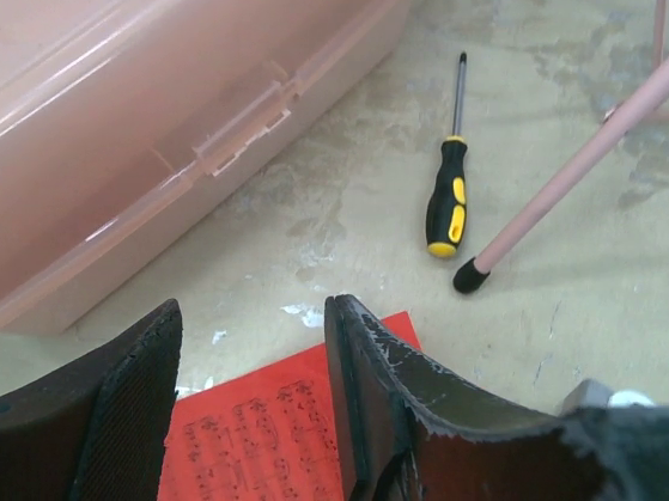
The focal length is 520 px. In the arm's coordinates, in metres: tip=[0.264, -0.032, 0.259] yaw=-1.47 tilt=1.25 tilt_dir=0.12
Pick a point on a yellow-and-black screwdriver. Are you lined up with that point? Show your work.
Yellow-and-black screwdriver: pixel (446, 205)
Spot straight below the gripper: (297, 390)
Offset right in the picture ~ 0.116 m
Offset up in the picture ~ 0.131 m
Picture right, in the arm's axes = (cos(yaw), sin(yaw)) = (cos(-1.47), sin(-1.47)) = (0.101, -0.995)
Picture up, in the arm's axes = (-sin(yaw), cos(yaw)) = (0.995, 0.101)
Move = offset right * picture right + offset up * picture up = 0.116 * (0.101, -0.995) + 0.131 * (0.995, 0.101) = (0.142, -0.102) m
Goal = tip + move = (0.264, -0.032) + (0.142, -0.102) = (0.406, -0.134) m
Distance to move = sqrt(0.142**2 + (-0.102)**2) = 0.175 m
Lined up (within 0.02 m)? 0.175 >= 0.02, so no
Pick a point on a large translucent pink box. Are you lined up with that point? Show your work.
Large translucent pink box: pixel (46, 81)
Spot straight below the gripper: (297, 390)
Offset right in the picture ~ -0.107 m
Offset up in the picture ~ 0.116 m
Picture right, in the arm's axes = (cos(yaw), sin(yaw)) = (cos(-1.47), sin(-1.47)) = (0.101, -0.995)
Picture up, in the arm's axes = (-sin(yaw), cos(yaw)) = (0.995, 0.101)
Move = offset right * picture right + offset up * picture up = -0.107 * (0.101, -0.995) + 0.116 * (0.995, 0.101) = (0.105, 0.118) m
Goal = tip + move = (0.264, -0.032) + (0.105, 0.118) = (0.369, 0.086) m
Distance to move = sqrt(0.105**2 + 0.118**2) = 0.158 m
Lined up (within 0.02 m)? 0.158 >= 0.02, so no
